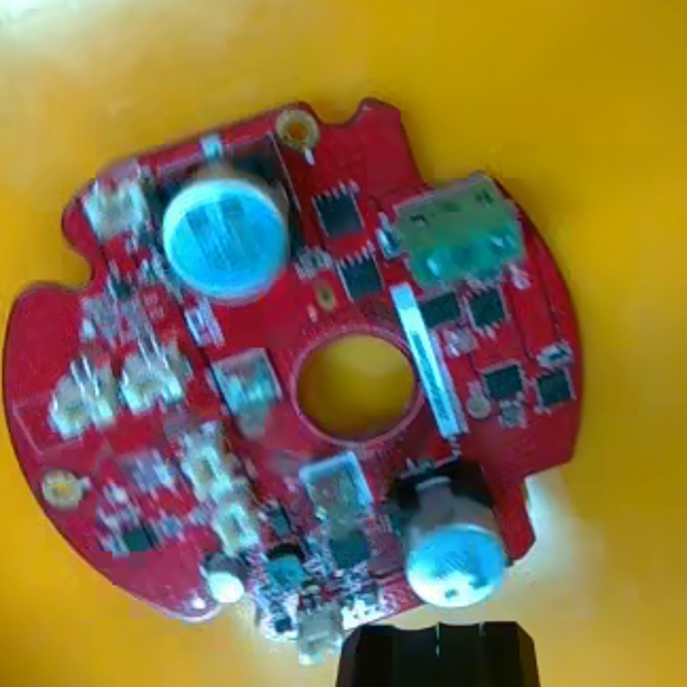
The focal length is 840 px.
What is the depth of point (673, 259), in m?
0.135
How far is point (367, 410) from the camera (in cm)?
14.1
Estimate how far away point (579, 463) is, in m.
0.150
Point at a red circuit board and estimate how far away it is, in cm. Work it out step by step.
Position in the image: (130, 476)
Edges: (22, 465), (565, 284)
Span in the image = √((565 - 22)² + (465 - 284)²) = 572 px
Real span ≈ 9.1 cm
Distance from the camera = focal length · real span / span in the image = 840 · 9.1 / 572 = 13.4 cm
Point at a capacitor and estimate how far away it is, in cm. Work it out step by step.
Position in the image: (230, 234)
Edges: (168, 205), (285, 264)
Span in the image = √((285 - 168)² + (264 - 205)²) = 131 px
Real span ≈ 1.6 cm
Distance from the camera = focal length · real span / span in the image = 840 · 1.6 / 131 = 10.3 cm
